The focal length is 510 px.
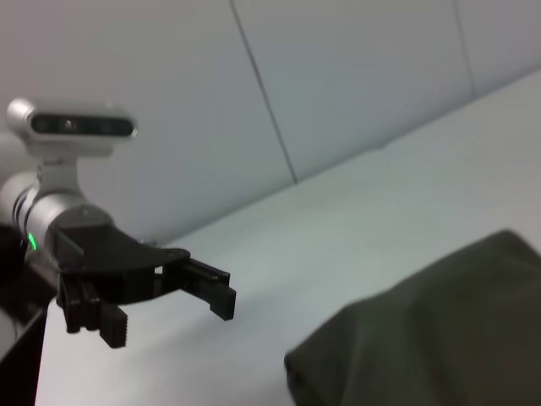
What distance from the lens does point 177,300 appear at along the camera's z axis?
0.637 m

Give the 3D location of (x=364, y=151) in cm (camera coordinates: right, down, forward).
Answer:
(16.3, -9.7, 93.3)

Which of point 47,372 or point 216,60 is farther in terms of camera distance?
point 216,60

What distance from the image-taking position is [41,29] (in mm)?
717

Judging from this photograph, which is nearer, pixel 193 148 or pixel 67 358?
pixel 67 358

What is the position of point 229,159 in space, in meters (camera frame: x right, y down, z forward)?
(-0.077, -0.077, 0.859)

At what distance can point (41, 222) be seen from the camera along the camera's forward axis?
1.375ft

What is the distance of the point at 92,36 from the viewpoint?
0.740m

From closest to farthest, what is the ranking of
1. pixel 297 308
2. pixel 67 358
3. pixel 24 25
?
pixel 297 308
pixel 67 358
pixel 24 25

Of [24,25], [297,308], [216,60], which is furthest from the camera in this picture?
[216,60]

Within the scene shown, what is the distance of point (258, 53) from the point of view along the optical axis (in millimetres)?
825

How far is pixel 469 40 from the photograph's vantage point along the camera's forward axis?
37.12 inches

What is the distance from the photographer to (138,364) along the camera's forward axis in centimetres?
53.1

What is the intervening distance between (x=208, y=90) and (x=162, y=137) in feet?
0.339

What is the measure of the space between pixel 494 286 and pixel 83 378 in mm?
418

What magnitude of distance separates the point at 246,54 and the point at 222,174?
0.198 m

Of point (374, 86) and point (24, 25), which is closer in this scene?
point (24, 25)

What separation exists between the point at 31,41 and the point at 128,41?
130mm

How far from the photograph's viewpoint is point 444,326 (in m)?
0.344

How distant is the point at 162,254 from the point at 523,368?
0.265 m

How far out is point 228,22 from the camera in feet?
2.611

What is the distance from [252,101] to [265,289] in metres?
0.374

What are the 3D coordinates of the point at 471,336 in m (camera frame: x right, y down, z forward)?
(0.125, 0.084, 0.330)
